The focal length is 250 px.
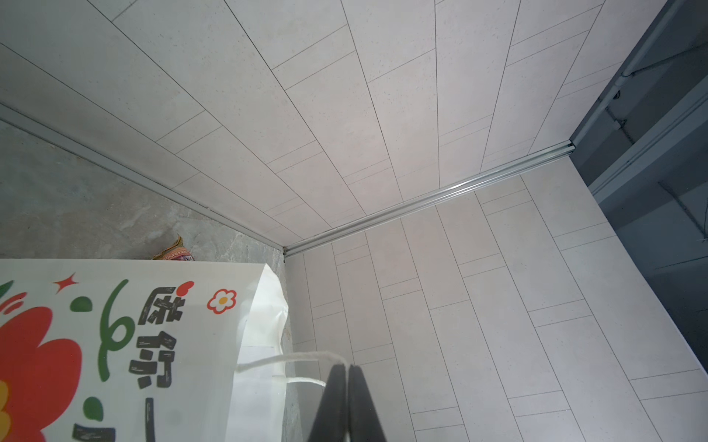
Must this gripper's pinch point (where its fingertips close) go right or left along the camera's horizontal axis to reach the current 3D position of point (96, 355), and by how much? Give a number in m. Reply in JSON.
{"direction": "left", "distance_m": 0.143}

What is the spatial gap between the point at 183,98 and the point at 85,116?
146mm

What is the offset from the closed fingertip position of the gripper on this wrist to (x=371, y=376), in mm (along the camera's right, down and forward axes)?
(93, 361, 674)

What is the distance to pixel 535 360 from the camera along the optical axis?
0.643m

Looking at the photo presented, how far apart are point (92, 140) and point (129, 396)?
47.2 cm

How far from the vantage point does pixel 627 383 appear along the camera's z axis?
1.880ft

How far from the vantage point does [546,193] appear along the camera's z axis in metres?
0.739

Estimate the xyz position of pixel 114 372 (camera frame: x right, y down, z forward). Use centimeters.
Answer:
(-12.9, 7.3, 13.9)

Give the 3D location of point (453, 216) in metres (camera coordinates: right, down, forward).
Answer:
(0.373, -0.060, 0.823)

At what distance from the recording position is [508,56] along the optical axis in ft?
1.458

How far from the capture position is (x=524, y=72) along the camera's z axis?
18.99 inches

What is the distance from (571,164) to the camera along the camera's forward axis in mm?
738

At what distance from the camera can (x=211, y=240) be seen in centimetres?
59.1

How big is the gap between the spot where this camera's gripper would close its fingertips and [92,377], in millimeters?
149

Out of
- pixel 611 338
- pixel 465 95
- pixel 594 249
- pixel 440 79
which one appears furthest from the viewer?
pixel 594 249

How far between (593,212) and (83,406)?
101.9cm

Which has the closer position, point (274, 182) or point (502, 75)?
point (502, 75)

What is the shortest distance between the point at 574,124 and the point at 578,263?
0.353 meters

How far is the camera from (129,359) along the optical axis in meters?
0.142

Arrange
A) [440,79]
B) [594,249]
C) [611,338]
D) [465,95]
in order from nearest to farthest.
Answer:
1. [440,79]
2. [465,95]
3. [611,338]
4. [594,249]

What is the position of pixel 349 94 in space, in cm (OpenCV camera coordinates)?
(1.2, -23.9, 44.4)

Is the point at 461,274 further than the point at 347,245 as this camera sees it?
No

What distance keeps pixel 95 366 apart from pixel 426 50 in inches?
20.60

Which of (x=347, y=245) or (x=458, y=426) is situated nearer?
(x=458, y=426)

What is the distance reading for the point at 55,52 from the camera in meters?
0.307

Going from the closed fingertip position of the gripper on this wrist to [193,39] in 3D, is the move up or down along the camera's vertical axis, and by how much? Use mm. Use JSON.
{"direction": "up", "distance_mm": 296}

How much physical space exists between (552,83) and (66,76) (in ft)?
2.773
